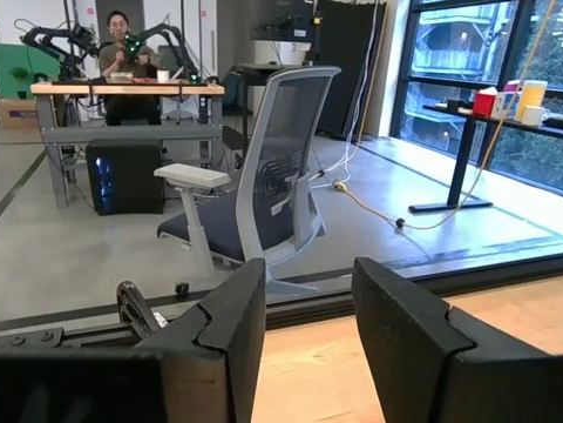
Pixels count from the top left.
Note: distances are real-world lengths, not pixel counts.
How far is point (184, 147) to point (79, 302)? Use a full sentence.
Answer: A straight line from point (184, 147) to point (79, 302) would be 118 cm long.
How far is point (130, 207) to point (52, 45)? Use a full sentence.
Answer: A straight line from point (130, 207) to point (52, 45) would be 102 cm long.
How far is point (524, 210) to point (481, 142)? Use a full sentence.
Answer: A straight line from point (524, 210) to point (481, 142) would be 59 cm long.
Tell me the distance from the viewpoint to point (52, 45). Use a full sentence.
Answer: The distance from the camera to point (52, 45) is 213 cm.
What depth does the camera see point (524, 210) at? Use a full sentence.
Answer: In this image, the depth of point (524, 210) is roughly 261 cm.
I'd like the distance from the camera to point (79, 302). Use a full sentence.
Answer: Point (79, 302) sits 151 cm from the camera.
